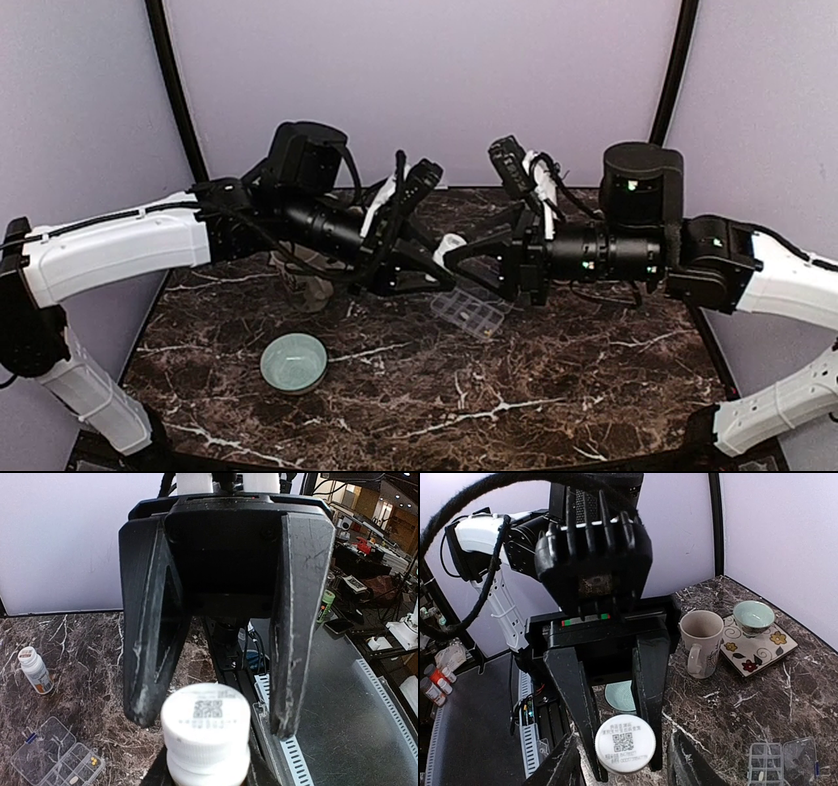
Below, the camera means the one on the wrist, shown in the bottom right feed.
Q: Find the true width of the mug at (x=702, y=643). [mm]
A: I'd say 77 mm.
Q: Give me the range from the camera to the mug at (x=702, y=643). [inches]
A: I'd say 16 in.
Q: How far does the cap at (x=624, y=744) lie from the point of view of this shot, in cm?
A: Somewhere near 8 cm.
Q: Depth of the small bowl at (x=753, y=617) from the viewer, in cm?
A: I'd say 55 cm.
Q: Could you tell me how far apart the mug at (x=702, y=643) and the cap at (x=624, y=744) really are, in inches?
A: About 14 in apart.
